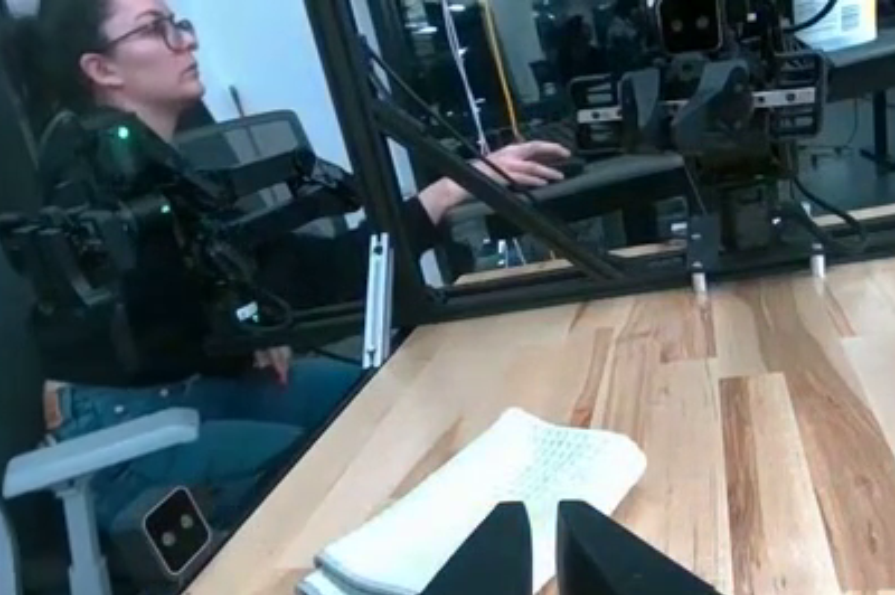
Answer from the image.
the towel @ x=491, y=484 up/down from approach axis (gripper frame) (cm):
down 14.5
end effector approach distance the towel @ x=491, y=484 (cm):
30.1
